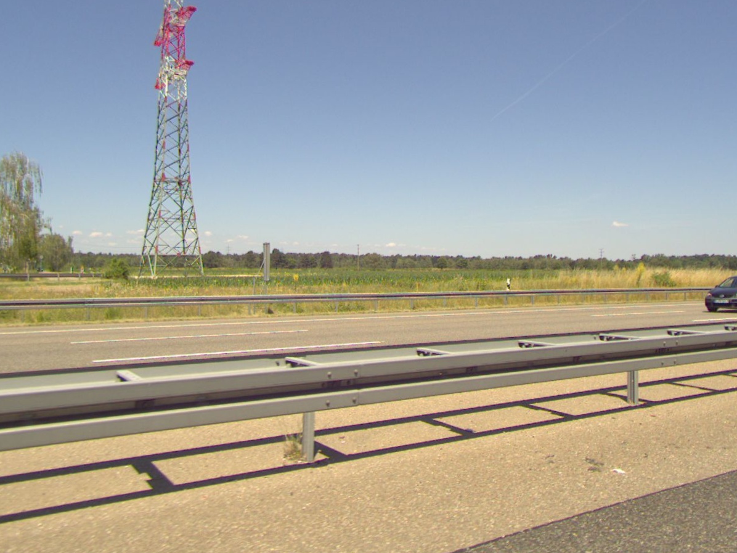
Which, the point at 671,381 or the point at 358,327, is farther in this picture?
the point at 358,327

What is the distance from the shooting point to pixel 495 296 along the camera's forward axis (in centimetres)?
3361

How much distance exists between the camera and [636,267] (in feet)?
139

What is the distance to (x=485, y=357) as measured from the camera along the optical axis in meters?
5.15

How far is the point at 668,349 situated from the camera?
666 centimetres

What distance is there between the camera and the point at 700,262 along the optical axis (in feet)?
173

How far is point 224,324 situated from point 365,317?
4.65 meters

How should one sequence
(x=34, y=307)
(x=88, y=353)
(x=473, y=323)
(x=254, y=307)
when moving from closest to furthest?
(x=88, y=353), (x=473, y=323), (x=34, y=307), (x=254, y=307)

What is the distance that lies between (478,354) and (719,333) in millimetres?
3657

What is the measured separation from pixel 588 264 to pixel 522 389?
37549mm

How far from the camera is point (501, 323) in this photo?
1692 centimetres

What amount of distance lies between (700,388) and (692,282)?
37.2m

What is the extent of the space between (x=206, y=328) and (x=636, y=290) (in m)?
32.8

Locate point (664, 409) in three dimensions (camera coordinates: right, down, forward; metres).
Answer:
(2.95, 1.26, 6.36)

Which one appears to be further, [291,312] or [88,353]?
[291,312]

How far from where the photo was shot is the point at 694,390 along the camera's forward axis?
7.37m

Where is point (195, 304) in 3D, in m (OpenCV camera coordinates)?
(-6.51, 1.00, 22.42)

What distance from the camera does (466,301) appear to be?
29680 millimetres

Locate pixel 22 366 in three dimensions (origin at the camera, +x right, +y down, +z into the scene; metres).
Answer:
(-5.21, 1.30, 8.86)

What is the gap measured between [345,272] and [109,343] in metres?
33.2

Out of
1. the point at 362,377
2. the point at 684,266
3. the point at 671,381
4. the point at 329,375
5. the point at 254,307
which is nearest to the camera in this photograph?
the point at 329,375

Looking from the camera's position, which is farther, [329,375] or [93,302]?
[93,302]

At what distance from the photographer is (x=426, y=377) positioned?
481 centimetres
